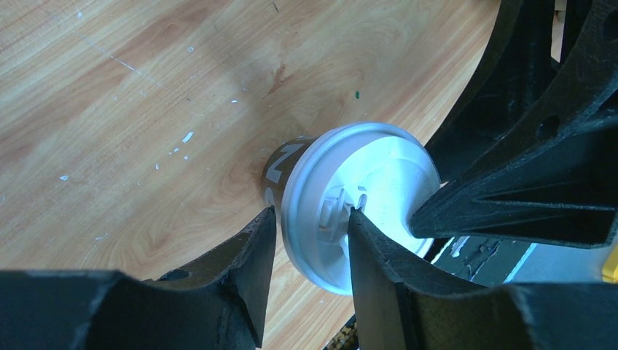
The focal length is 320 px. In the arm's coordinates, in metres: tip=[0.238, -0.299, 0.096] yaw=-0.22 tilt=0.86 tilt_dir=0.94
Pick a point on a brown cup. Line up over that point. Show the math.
Brown cup: pixel (282, 162)
Spot straight below the gripper: (311, 214)
Offset right in the image ≈ 0.004 m
Offset up in the image ≈ 0.020 m
Image right, in the arm's axes = (cos(yaw), sin(yaw)) = (cos(-0.22), sin(-0.22)) = (0.976, -0.218)
Image up, in the arm's axes = (-sin(yaw), cos(yaw)) = (0.218, 0.976)
Move = offset right × image right + offset up × image up = 0.004 × (0.976, -0.218) + 0.020 × (0.218, 0.976) = (0.008, 0.019) m
New position = tip + move = (0.238, -0.299) + (0.008, 0.019) = (0.246, -0.280) m
Distance to move = √(0.008² + 0.019²) = 0.021 m
Already lined up (within 0.02 m)? 0.021 ≥ 0.02, so no
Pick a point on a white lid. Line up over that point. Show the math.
White lid: pixel (366, 164)
Spot straight below the gripper: (311, 214)
Offset right in the image ≈ 0.020 m
Offset up in the image ≈ 0.025 m
Image right, in the arm's axes = (cos(yaw), sin(yaw)) = (cos(-0.22), sin(-0.22)) = (0.976, -0.218)
Image up, in the arm's axes = (-sin(yaw), cos(yaw)) = (0.218, 0.976)
Move = offset right × image right + offset up × image up = 0.020 × (0.976, -0.218) + 0.025 × (0.218, 0.976) = (0.025, 0.020) m
New position = tip + move = (0.238, -0.299) + (0.025, 0.020) = (0.263, -0.279) m
Distance to move = √(0.025² + 0.020²) = 0.032 m
Already lined up (within 0.02 m)? 0.032 ≥ 0.02, so no
